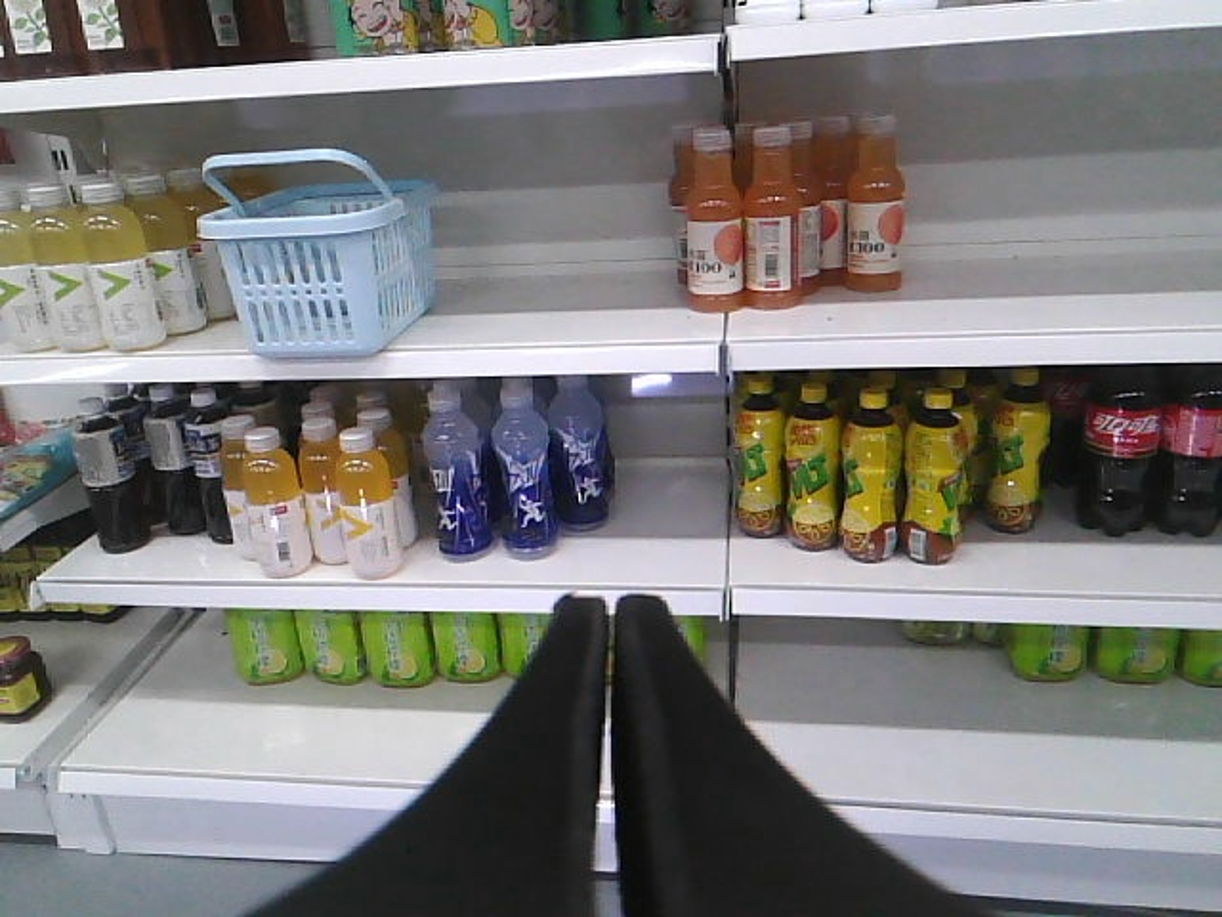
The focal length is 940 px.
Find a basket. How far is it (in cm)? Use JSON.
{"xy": [329, 262], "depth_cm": 96.3}
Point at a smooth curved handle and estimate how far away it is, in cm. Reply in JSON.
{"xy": [281, 157], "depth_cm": 93.3}
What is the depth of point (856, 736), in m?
1.20
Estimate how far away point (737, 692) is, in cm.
129.8
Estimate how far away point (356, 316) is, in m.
0.99
